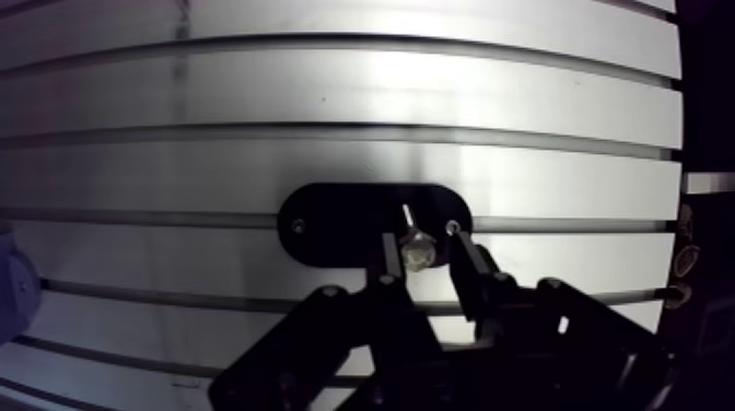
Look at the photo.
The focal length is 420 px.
Operator: Is the black oval plate at (x=328, y=224) in excess of 500mm from the lens?
Robot: no
Operator: Is the point at (x=688, y=230) in excess of 100mm from the lens?
Robot: yes
Operator: Is the point at (x=289, y=274) in excess of 400mm from the lens?
Robot: no
Operator: Is the point at (x=335, y=383) in excess of 300mm from the lens?
Robot: no
Operator: Is the point at (x=538, y=95) in excess of 100mm from the lens?
Robot: yes
